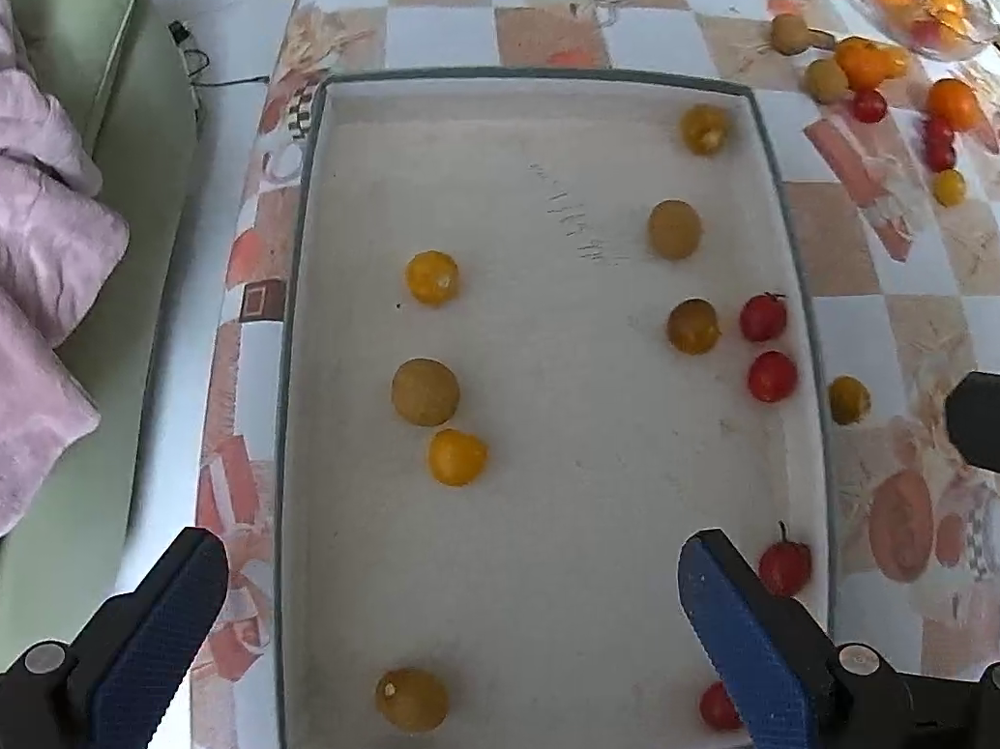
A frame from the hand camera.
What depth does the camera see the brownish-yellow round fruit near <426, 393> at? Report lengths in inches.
8.8
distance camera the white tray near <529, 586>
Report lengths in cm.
22.0
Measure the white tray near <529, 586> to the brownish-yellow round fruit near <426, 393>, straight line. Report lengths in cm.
8.5
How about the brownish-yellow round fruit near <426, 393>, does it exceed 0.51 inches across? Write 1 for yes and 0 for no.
1
